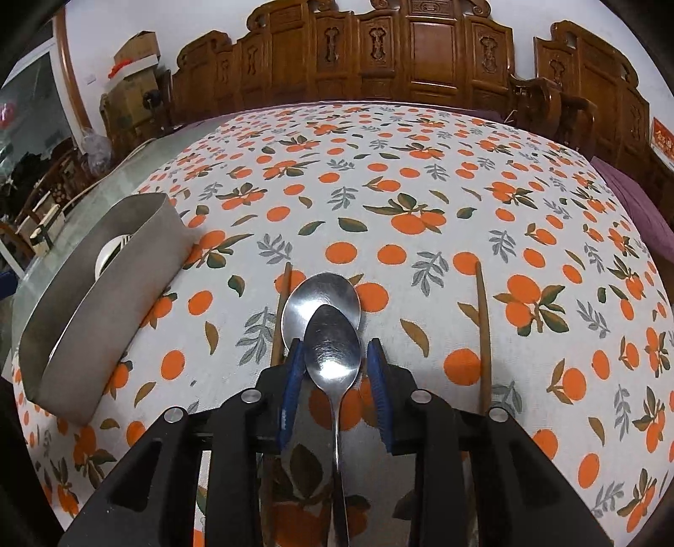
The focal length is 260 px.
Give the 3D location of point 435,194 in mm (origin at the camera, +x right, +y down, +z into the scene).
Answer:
(90, -80, 212)

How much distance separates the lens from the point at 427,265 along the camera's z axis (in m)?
0.161

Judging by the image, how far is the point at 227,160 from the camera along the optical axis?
13.10 inches

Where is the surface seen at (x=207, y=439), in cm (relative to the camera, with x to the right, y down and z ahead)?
(-4.0, 4.9, 6.4)

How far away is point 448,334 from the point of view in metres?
0.130

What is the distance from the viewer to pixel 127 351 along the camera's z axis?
0.144m

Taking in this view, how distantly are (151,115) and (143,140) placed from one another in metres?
0.192

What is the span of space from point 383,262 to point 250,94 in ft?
4.898

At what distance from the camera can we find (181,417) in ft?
0.208

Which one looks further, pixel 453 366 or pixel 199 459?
pixel 453 366

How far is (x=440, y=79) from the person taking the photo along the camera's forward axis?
2.471 ft

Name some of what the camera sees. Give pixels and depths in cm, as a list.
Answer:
- brown chopstick (279, 326): 14.6 cm
- orange-print tablecloth (421, 177): 23.3 cm
- small steel spoon (332, 349): 12.3 cm
- larger steel spoon (314, 294): 14.2 cm

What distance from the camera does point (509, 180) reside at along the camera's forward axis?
223mm

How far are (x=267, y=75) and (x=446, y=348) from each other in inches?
59.18

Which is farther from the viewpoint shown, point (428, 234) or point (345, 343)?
point (428, 234)

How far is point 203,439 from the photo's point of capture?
6.4 cm

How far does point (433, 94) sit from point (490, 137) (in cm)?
76.0

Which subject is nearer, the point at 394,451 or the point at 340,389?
the point at 394,451
